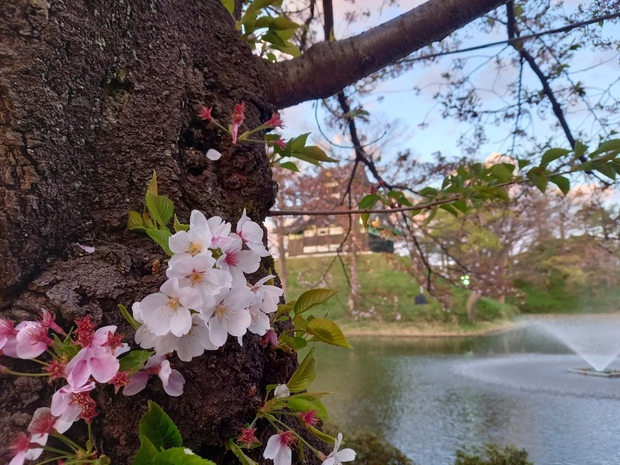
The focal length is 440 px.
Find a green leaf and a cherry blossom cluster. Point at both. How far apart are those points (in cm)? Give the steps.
Green leaf: pixel (159, 428), depth: about 23.1 cm
Cherry blossom cluster: pixel (207, 290), depth: about 23.1 cm
Difference across the image: about 7.7 cm
Depth difference = 23.1 - 23.1 = 0.0 cm
Straight-line distance = sqrt(difference across the image^2 + depth difference^2) = sqrt(7.7^2 + 0.0^2) = 7.7 cm
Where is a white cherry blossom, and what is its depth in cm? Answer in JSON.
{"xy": [200, 274], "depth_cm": 23.3}
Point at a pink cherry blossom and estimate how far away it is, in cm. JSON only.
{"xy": [94, 359], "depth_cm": 23.5}
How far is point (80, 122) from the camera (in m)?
0.339
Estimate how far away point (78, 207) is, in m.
0.329
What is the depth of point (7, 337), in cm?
25.4
